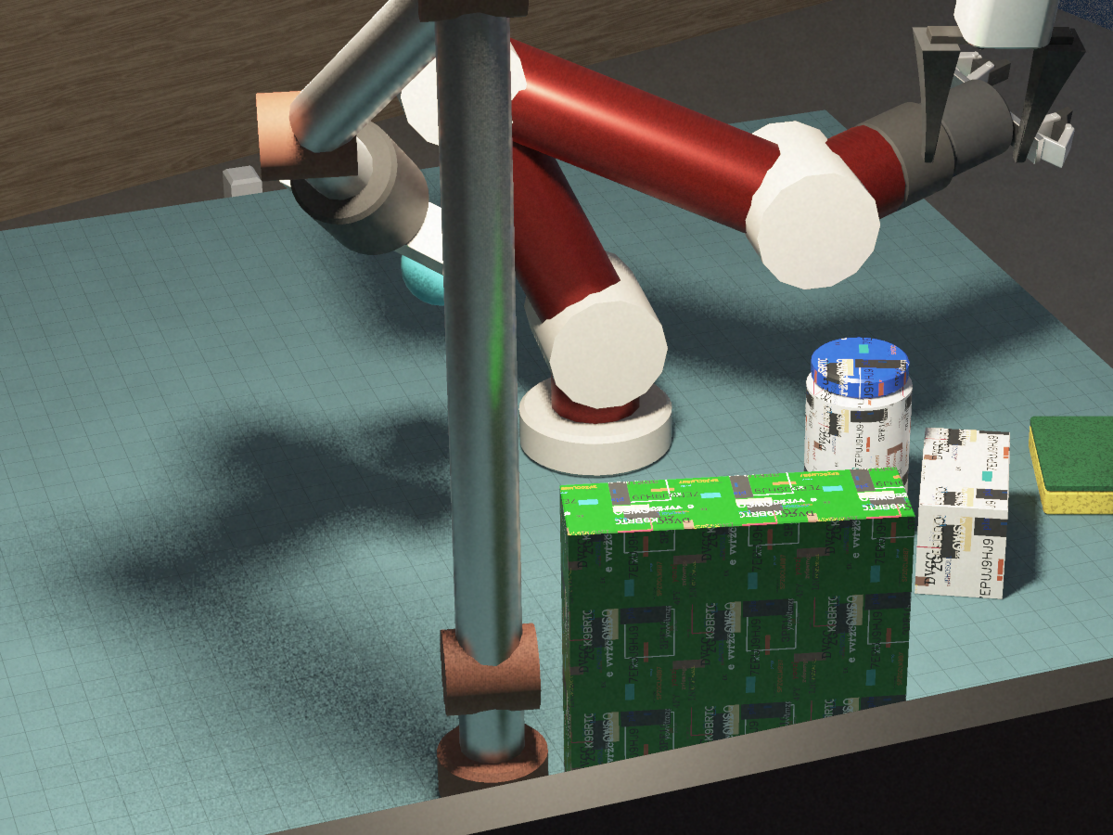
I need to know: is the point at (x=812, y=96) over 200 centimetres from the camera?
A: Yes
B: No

A: Yes

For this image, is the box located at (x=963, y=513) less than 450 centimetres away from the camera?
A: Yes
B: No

A: Yes

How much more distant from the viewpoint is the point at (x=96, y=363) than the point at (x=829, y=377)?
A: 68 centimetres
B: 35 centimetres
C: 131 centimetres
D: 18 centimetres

B: 35 centimetres

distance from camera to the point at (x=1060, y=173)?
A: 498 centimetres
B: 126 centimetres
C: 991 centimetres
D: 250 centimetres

A: 498 centimetres

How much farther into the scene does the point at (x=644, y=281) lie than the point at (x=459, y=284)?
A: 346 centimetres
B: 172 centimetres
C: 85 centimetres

C: 85 centimetres

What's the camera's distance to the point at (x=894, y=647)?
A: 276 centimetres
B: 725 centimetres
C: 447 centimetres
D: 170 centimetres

D: 170 centimetres

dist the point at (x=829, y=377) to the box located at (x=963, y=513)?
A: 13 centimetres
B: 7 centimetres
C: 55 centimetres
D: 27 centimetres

A: 13 centimetres

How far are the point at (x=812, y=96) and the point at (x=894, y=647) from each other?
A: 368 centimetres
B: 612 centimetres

A: 368 centimetres

